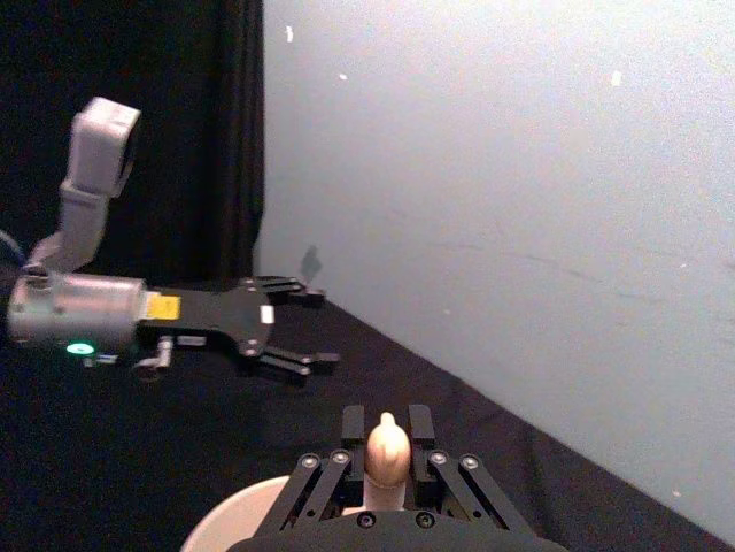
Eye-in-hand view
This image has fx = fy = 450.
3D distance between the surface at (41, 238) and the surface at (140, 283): 63 cm
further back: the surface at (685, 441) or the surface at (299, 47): The surface at (299, 47)
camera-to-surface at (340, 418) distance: 47 cm
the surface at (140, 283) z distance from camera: 33 cm
